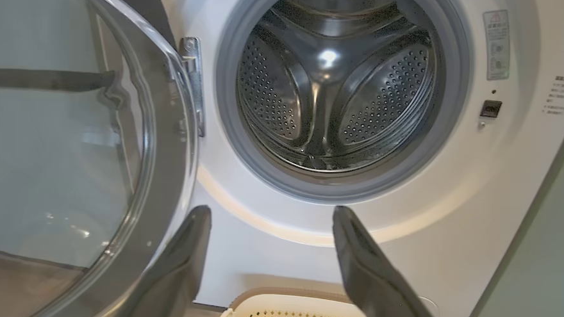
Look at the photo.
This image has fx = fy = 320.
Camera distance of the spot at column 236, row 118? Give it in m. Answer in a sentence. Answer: The depth at the spot at column 236, row 118 is 0.450 metres.
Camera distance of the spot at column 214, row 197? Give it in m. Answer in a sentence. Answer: The depth at the spot at column 214, row 197 is 0.509 metres.
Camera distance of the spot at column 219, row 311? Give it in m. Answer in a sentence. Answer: The depth at the spot at column 219, row 311 is 0.652 metres.
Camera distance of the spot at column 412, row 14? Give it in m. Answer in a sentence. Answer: The depth at the spot at column 412, row 14 is 0.369 metres.
